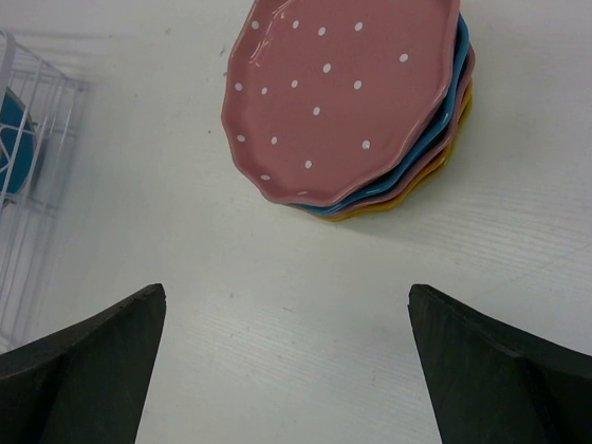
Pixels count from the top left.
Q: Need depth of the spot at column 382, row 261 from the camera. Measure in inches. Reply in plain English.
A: Looking through the camera, the spot at column 382, row 261 is about 13.7 in away.
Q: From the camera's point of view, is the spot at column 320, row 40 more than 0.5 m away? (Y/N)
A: N
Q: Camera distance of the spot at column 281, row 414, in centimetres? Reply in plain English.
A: Measured from the camera, the spot at column 281, row 414 is 36.8 cm away.
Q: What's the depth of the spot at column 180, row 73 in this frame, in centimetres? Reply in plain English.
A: From the lens, the spot at column 180, row 73 is about 46.9 cm away.
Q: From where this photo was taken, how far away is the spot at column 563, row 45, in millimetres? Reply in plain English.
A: The spot at column 563, row 45 appears at a camera distance of 308 mm.
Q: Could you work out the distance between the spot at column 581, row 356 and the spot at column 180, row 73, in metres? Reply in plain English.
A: The direct distance between the spot at column 581, row 356 and the spot at column 180, row 73 works out to 0.471 m.
